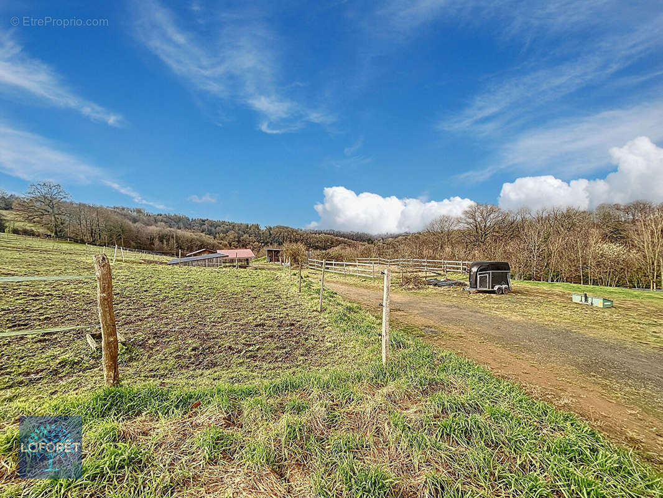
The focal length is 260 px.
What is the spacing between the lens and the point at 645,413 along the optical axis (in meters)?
3.51

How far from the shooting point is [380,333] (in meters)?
6.17

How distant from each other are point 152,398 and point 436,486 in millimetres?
3204

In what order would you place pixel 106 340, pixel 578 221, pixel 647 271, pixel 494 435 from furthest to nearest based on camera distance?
pixel 578 221 > pixel 647 271 > pixel 106 340 > pixel 494 435

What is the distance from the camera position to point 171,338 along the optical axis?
19.4ft

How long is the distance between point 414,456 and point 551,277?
24998mm

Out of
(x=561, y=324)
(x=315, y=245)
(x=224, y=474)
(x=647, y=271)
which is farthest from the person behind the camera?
(x=315, y=245)

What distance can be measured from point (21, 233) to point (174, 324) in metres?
58.0

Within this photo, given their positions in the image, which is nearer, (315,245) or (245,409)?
(245,409)

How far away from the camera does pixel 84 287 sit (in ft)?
33.3

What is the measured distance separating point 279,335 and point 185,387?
2764mm

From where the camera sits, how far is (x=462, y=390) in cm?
350

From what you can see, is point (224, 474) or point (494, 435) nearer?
point (224, 474)

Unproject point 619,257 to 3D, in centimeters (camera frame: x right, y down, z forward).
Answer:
(1918, 56, 1716)

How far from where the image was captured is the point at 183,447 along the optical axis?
2.45m

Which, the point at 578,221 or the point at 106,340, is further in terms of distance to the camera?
the point at 578,221

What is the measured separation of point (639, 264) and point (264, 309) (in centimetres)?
2396

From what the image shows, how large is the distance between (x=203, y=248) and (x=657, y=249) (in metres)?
82.8

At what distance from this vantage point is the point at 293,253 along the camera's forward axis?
33.3m

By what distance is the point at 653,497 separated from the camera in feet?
6.89

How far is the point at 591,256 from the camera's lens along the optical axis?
59.1ft

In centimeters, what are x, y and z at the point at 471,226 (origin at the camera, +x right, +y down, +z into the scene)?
(1949, -308, 3591)

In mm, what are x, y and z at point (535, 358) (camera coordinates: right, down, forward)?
(4244, 2267, 5344)
